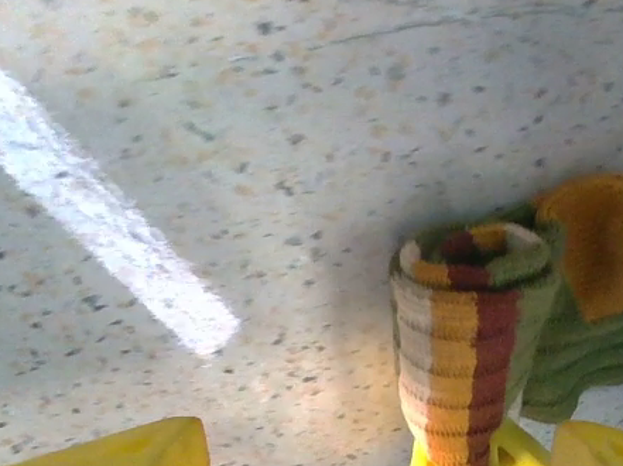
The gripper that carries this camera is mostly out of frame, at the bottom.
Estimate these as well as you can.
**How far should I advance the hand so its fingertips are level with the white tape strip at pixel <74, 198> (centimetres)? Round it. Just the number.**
4

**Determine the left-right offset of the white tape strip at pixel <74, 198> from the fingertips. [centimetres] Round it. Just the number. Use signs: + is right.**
-7

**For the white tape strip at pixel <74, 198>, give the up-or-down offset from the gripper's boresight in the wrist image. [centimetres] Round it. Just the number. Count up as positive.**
3

